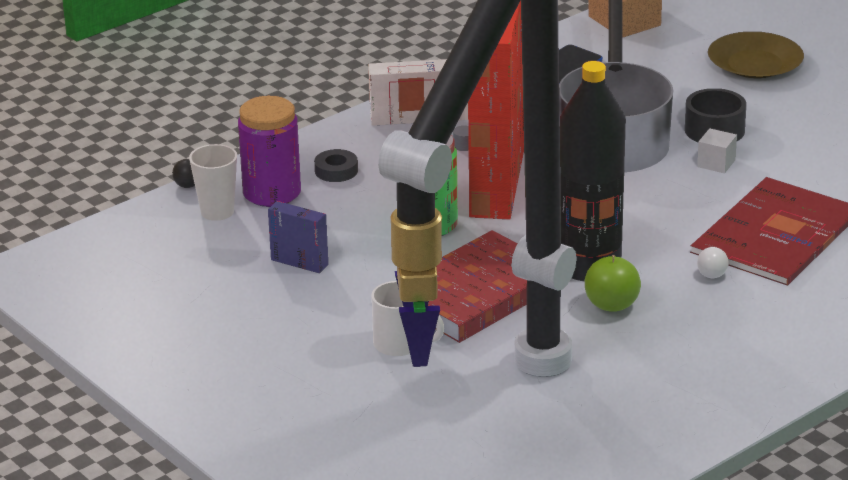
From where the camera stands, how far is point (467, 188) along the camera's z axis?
11.612 ft

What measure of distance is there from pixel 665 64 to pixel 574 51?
0.147 metres

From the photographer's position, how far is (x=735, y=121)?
3.617m

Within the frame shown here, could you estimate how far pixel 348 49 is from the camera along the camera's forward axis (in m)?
5.656

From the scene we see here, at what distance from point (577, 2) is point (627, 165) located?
7.621ft

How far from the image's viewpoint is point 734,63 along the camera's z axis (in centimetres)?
384.0

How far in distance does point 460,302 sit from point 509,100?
31.1cm

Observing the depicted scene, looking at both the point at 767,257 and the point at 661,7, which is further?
the point at 661,7

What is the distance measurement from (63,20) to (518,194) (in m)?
2.538

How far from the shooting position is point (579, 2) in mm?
5838

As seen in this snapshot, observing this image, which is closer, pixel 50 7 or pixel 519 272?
pixel 519 272

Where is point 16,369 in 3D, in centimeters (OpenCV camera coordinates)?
(-77.1, 24.5, 458.8)

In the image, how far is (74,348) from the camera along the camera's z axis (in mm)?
3212

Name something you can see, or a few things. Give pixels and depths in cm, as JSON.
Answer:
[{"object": "box", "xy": [497, 129], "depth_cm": 338.7}]

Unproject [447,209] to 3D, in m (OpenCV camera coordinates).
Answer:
(0.033, -0.043, 3.406)

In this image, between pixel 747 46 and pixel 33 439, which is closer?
pixel 747 46

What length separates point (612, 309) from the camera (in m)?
3.239

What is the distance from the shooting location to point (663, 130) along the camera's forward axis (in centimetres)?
356.9
